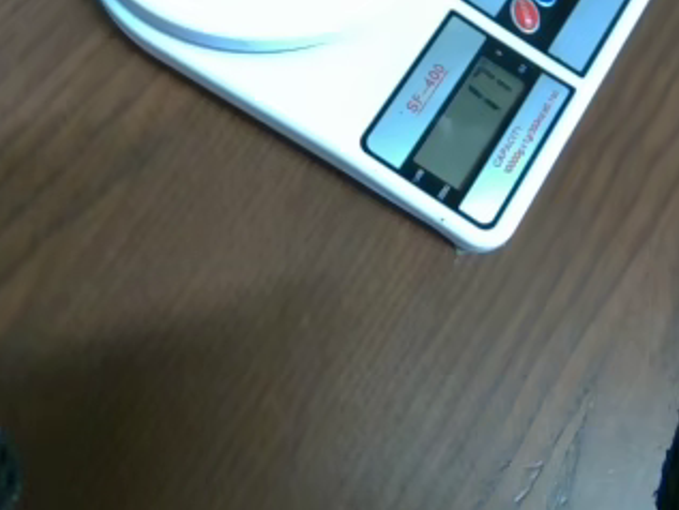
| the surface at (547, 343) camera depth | 9.5 inches. |
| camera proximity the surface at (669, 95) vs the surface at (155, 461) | The surface at (155, 461). |
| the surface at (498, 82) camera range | 9.9 inches. |
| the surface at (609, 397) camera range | 9.3 inches. |
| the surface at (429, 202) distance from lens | 9.4 inches. |
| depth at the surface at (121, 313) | 9.6 inches. |
